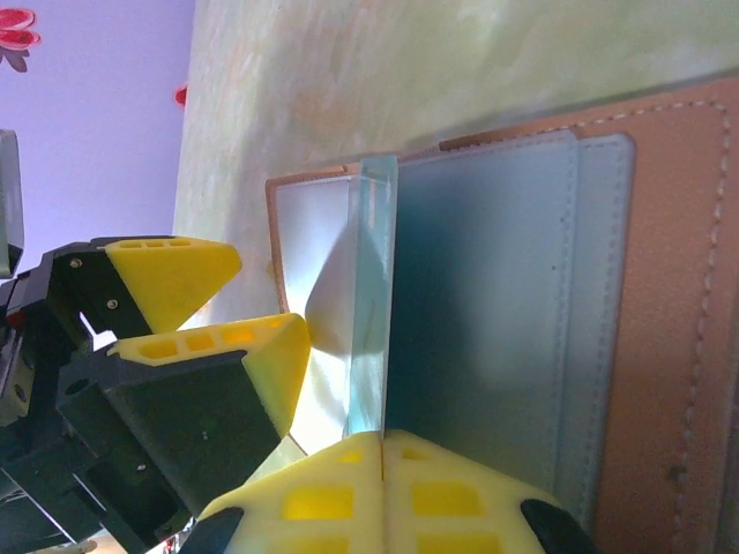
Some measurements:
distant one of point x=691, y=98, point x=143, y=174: point x=143, y=174
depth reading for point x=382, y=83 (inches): 5.7
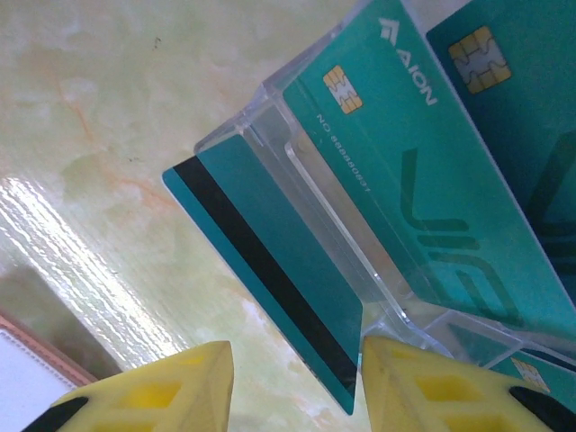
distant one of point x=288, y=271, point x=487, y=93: point x=288, y=271
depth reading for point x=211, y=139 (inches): 5.2
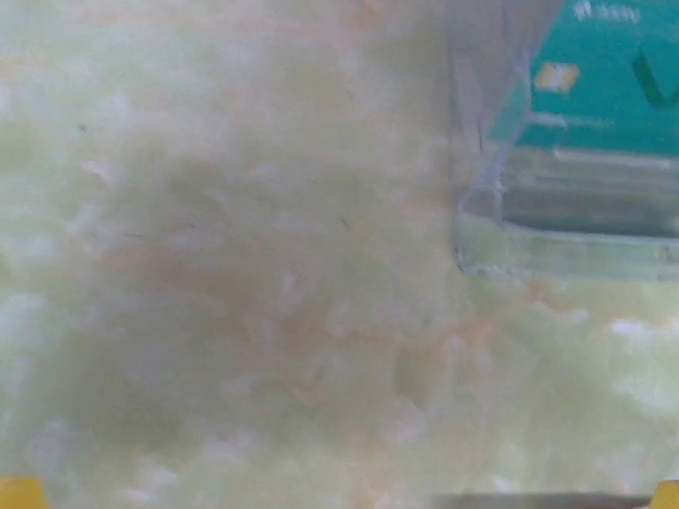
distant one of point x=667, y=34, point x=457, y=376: point x=457, y=376
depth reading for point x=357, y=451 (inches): 7.3
